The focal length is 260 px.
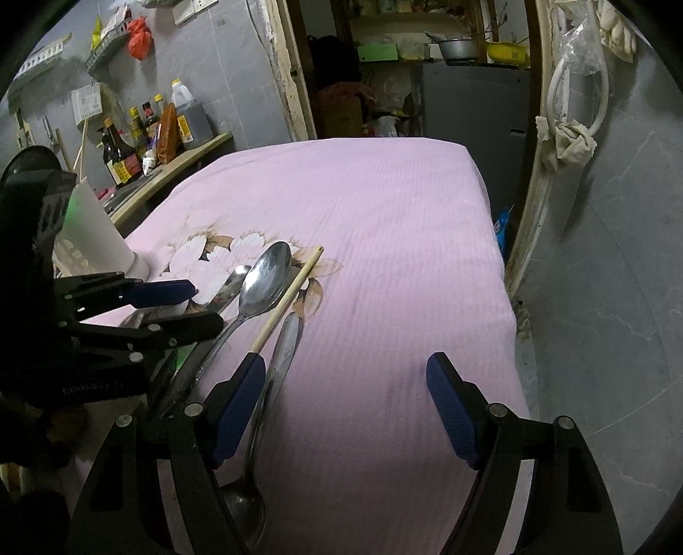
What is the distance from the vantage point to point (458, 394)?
8.2 centimetres

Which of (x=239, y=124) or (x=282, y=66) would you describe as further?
(x=239, y=124)

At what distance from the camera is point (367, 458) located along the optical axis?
96 mm

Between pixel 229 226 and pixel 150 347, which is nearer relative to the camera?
pixel 150 347

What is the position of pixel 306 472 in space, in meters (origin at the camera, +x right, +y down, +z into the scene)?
(-0.016, 0.081, 0.094)

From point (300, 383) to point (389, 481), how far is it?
0.065m

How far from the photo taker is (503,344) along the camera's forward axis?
12.3 cm

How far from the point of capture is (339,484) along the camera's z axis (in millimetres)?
89

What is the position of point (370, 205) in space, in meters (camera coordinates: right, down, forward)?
(0.024, -0.074, 0.226)

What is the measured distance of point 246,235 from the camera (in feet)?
0.728

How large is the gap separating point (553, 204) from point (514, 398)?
772 mm

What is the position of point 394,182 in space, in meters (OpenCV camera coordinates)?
(0.052, -0.107, 0.249)

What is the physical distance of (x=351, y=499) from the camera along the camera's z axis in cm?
8.3

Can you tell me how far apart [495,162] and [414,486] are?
45.17 inches

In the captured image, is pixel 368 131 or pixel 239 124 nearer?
pixel 239 124

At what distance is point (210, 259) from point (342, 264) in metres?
0.117

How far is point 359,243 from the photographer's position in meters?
0.193

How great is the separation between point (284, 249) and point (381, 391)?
108mm

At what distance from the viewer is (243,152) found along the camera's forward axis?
41.9cm

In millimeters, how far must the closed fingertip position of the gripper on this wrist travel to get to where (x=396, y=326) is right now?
35

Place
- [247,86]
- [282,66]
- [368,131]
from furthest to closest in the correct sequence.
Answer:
[368,131], [247,86], [282,66]

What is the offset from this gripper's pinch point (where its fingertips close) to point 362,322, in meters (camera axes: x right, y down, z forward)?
(0.009, -0.017, 0.018)

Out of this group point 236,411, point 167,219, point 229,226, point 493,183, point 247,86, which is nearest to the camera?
point 236,411

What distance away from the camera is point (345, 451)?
100 mm

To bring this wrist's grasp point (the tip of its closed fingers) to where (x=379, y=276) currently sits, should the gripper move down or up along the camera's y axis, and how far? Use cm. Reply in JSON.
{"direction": "up", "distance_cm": 4.4}

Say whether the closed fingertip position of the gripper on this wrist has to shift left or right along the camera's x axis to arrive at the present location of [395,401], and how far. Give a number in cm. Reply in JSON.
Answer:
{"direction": "right", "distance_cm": 2.3}

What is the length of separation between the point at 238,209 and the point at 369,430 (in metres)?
0.247
